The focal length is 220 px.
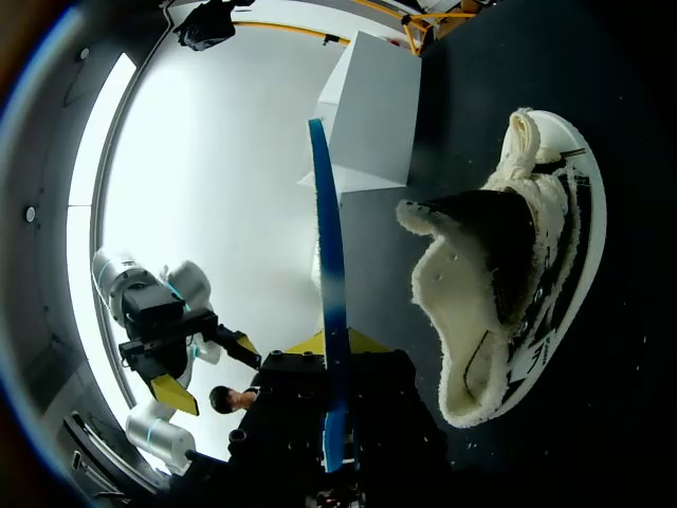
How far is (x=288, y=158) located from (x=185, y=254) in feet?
2.992

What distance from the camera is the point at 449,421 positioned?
5.26 inches

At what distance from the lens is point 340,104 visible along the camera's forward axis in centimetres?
28.8

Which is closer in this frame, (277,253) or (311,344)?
(311,344)

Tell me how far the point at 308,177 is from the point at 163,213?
3.959ft

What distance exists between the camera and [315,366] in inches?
3.17

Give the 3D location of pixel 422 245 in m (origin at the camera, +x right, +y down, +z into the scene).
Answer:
(0.112, -0.009, 0.292)

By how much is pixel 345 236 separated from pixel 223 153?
109.4 cm

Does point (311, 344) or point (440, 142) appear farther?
point (440, 142)

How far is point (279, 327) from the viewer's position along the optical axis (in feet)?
4.941

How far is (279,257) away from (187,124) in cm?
112.7

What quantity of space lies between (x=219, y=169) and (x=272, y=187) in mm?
370

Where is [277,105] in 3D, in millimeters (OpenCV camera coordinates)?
(-419, -973, 1218)

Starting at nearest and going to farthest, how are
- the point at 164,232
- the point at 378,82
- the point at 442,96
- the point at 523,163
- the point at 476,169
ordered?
the point at 523,163, the point at 476,169, the point at 442,96, the point at 378,82, the point at 164,232

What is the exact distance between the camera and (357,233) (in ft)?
1.710

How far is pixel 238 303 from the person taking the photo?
137.5 cm

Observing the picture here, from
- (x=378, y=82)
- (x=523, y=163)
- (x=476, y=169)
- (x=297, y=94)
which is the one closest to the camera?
(x=523, y=163)

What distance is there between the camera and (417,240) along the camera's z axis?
0.306 meters

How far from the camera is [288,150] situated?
4.330ft

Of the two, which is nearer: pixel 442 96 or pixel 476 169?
pixel 476 169

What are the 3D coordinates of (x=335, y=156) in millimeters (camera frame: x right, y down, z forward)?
(-7, -140, 307)

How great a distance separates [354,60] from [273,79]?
1.322 meters

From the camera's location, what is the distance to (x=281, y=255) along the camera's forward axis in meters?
1.430
